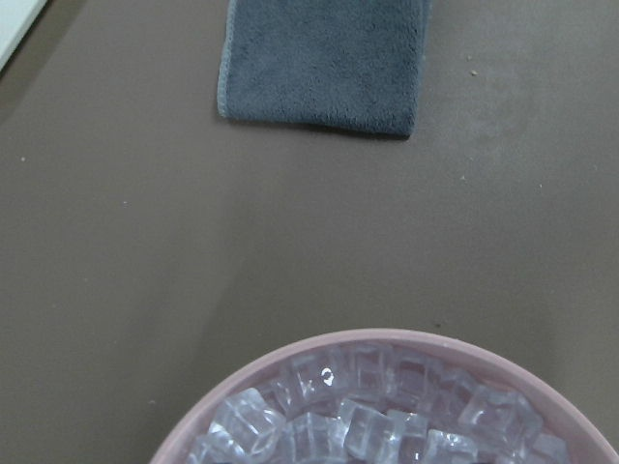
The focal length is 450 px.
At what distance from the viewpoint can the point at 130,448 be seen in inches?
10.41

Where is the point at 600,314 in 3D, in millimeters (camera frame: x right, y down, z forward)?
(169, 49, 261)

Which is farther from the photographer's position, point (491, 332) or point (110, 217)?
point (110, 217)

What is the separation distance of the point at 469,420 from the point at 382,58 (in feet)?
0.679

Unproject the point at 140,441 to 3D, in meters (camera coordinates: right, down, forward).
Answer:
(-0.101, 0.125, 0.264)

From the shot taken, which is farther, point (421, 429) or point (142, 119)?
point (142, 119)

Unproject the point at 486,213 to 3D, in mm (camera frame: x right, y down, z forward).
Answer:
(107, -11, 271)

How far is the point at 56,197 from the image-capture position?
286 millimetres

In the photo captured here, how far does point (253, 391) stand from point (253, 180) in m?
0.133

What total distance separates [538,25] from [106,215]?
300 mm

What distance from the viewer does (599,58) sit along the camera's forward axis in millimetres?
280

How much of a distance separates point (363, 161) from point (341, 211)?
3.4cm

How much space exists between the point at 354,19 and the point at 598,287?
0.720 feet

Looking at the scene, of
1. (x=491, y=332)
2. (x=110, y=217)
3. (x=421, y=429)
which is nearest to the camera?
(x=421, y=429)

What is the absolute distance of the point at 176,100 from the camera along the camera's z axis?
0.290 metres

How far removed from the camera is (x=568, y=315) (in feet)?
0.859

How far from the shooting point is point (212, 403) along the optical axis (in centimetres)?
18.8

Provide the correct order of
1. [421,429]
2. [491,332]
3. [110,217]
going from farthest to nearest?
1. [110,217]
2. [491,332]
3. [421,429]

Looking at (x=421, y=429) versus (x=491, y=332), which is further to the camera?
(x=491, y=332)

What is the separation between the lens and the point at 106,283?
278mm

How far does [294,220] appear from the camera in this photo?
0.907 ft

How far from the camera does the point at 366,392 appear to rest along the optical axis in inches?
8.08
